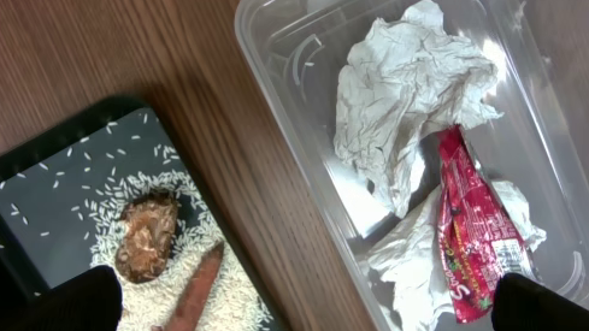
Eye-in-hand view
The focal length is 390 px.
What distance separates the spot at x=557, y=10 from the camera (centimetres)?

Estimated at 25.3 cm.

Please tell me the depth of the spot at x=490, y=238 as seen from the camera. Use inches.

I'd estimate 10.6 in.

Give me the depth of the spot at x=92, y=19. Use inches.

Somewhere near 11.3 in.

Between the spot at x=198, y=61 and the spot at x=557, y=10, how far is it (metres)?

Approximately 0.254 m.

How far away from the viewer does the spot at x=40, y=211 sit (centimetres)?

It's about 30.7 cm away.

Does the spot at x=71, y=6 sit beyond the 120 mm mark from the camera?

Yep.

